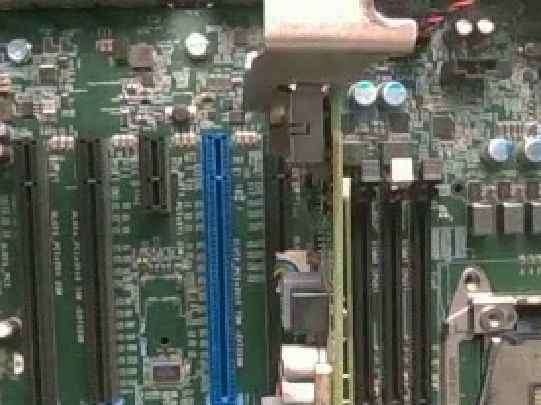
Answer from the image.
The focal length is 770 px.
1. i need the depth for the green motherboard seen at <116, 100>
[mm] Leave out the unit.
257
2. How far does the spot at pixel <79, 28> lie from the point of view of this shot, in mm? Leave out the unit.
255
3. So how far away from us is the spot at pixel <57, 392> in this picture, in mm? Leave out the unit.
257
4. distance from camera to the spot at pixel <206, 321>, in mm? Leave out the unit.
258
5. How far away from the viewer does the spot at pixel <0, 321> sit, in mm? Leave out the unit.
246
